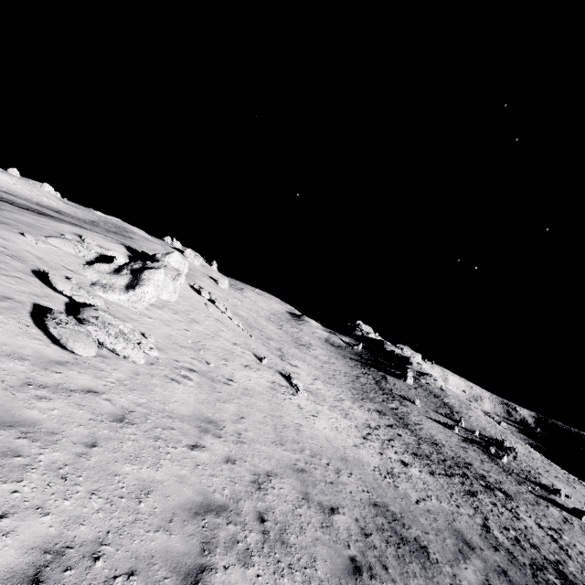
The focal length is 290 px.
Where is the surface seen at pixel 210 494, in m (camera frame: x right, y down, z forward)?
(-1.85, 4.59, 6.62)

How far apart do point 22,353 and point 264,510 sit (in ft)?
23.0

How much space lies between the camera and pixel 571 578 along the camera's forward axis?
15.5 m

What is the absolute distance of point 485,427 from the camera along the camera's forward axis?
60469 millimetres

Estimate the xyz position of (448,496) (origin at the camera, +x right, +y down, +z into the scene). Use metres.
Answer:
(10.12, 13.26, 18.98)

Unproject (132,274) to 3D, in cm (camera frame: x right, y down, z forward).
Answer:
(-849, -95, 1557)

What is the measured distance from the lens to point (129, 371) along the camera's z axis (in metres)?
9.51

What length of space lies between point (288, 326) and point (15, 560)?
75855mm

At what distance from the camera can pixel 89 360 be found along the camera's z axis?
27.9 feet

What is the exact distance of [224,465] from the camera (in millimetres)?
8148

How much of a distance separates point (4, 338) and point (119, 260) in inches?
521

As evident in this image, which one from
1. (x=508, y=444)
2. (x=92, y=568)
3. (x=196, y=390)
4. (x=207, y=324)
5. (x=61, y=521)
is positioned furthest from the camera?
(x=508, y=444)

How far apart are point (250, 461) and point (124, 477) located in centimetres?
470

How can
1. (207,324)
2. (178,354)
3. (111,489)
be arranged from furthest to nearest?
(207,324) → (178,354) → (111,489)

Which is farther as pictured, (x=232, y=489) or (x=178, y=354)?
(x=178, y=354)

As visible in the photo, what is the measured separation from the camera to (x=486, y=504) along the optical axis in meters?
21.4

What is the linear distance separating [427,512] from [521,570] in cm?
425

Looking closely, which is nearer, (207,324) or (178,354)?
(178,354)

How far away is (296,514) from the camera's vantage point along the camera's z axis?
814 centimetres

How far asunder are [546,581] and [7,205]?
35.3 metres

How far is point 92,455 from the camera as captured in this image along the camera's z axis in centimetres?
554

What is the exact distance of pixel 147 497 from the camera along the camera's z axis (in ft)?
17.9

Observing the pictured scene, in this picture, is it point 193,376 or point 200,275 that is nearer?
point 193,376
